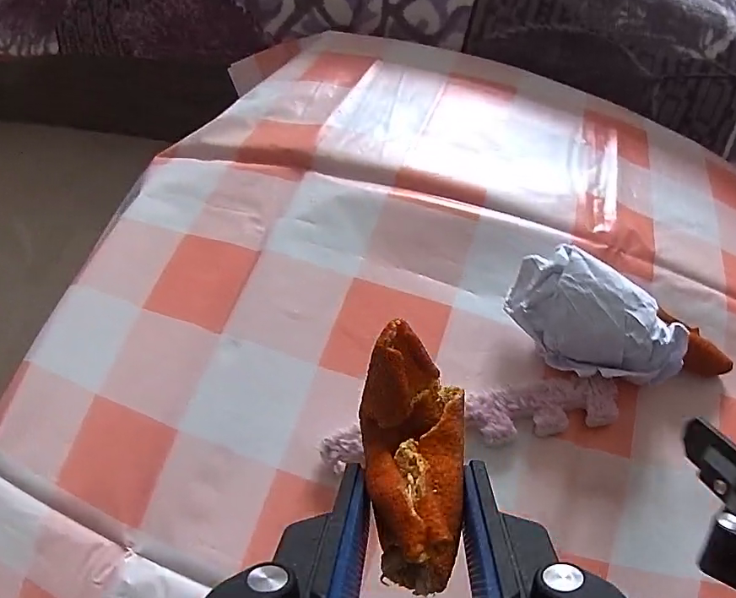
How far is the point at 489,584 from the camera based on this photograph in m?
0.073

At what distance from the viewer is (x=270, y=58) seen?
1.646 feet

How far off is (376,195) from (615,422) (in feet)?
0.627

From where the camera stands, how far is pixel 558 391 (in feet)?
0.798

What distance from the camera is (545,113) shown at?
1.211 ft

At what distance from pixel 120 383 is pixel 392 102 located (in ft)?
0.876

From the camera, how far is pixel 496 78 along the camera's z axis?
0.399 metres

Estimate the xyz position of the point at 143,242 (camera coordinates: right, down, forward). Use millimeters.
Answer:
(-143, -38, 308)

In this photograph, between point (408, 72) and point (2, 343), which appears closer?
point (408, 72)

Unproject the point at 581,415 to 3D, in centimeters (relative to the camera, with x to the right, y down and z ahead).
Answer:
(10.9, 5.9, 24.7)

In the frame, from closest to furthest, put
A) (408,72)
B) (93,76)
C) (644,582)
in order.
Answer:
1. (644,582)
2. (408,72)
3. (93,76)

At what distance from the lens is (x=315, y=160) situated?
1.086 feet

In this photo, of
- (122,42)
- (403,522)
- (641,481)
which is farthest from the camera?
(122,42)

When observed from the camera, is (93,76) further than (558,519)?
Yes

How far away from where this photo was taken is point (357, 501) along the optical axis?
10.1cm

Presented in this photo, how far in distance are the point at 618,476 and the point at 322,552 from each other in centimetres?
20.2

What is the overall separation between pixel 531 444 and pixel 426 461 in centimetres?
15.4

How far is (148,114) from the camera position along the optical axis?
0.670 meters

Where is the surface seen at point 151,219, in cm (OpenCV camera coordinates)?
(-14.2, -5.4, 31.8)

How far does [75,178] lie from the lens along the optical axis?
731mm

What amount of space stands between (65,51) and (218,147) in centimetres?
47.6

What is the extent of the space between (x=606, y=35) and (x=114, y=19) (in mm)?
553

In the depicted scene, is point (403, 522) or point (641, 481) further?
point (641, 481)
